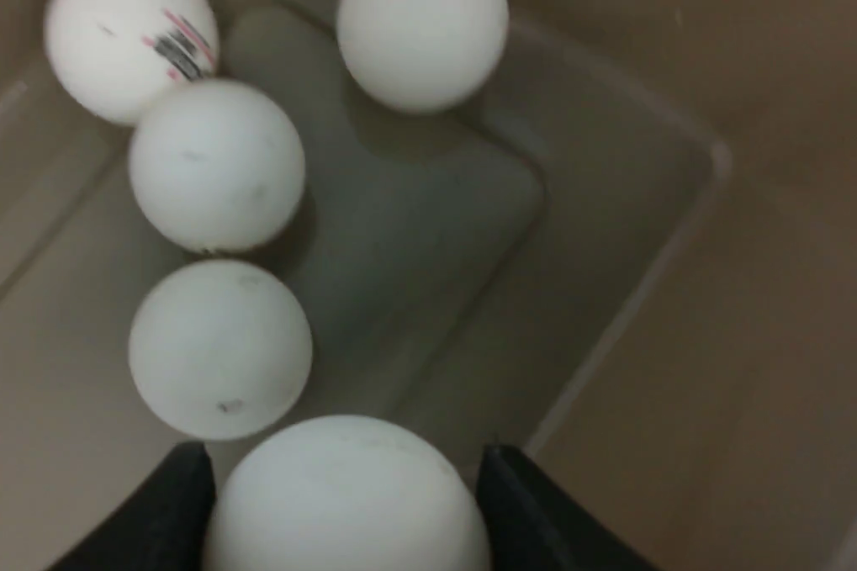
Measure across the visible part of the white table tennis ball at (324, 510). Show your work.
Actual span ≈ 3.5 cm
Endpoints: (214, 510), (478, 510)
Span in the image = 478 - 214 = 264 px
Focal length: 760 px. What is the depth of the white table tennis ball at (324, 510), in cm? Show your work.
Distance = focal length * actual span / span in the image = 760 * 3.5 / 264 = 10.1 cm
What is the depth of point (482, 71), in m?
0.18
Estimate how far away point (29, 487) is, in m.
0.19
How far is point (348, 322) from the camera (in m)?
0.19
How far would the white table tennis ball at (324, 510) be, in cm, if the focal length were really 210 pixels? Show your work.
Distance = focal length * actual span / span in the image = 210 * 3.5 / 264 = 2.8 cm
